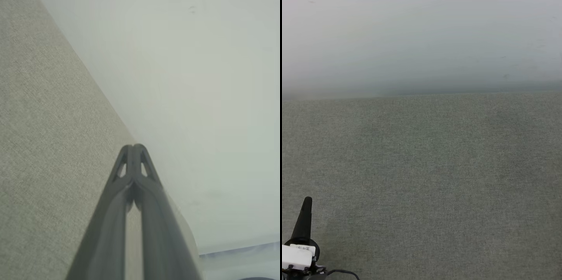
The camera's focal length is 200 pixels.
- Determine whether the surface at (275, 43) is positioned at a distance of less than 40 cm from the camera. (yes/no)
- no
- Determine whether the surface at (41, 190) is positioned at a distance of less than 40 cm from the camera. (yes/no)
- yes
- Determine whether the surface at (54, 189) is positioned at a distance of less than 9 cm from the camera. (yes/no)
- no
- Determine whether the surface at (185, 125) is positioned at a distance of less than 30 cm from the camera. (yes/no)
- no
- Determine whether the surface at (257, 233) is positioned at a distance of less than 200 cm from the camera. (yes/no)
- yes
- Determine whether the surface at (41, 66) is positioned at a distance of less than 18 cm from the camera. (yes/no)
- no
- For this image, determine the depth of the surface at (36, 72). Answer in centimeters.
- 24.0 cm
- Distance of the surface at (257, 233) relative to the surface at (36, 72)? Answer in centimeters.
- 125.8 cm
